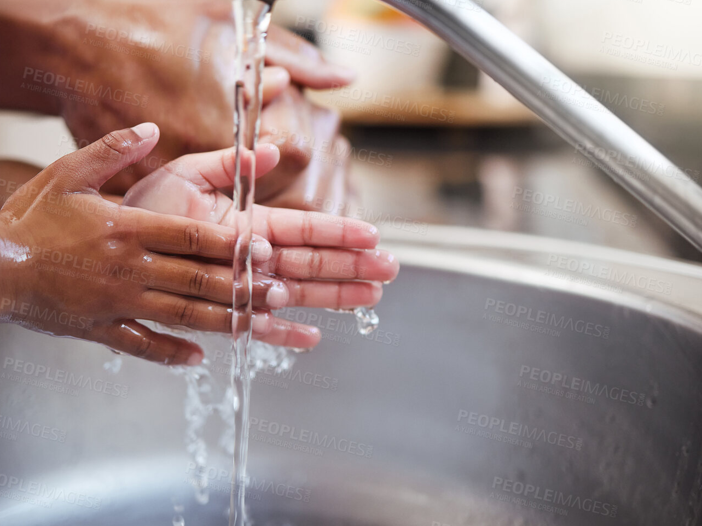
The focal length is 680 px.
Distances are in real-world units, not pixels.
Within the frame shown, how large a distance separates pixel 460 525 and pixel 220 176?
0.32 m

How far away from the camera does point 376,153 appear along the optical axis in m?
2.15

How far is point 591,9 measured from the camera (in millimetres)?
2093

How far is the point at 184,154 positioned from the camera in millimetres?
467

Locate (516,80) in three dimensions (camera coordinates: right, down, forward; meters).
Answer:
(0.07, -0.08, 0.31)

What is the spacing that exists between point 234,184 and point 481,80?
1.93 meters

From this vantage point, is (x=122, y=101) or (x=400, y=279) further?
(x=400, y=279)

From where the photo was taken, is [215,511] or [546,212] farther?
[546,212]

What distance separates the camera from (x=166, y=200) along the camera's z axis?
0.42 meters

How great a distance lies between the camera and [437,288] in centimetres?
57

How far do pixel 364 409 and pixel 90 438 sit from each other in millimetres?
228

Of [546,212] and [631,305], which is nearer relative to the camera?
[631,305]

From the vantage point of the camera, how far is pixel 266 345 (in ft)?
1.77

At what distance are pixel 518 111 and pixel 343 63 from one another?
0.57 meters

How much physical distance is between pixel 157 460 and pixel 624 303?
39 centimetres

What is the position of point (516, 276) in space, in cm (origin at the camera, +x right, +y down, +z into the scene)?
(13, 1, 55)

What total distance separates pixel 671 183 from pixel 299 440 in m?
0.38

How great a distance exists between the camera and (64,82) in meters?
0.48

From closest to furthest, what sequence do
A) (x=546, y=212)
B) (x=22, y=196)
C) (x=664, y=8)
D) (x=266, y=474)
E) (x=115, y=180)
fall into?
(x=22, y=196), (x=115, y=180), (x=266, y=474), (x=546, y=212), (x=664, y=8)

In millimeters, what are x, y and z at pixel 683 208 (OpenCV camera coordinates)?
(146, -24, 311)

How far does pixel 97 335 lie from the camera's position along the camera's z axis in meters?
0.39

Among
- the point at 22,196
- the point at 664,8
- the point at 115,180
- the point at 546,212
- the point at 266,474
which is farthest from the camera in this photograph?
the point at 664,8

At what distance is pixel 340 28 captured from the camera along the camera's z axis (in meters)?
2.13
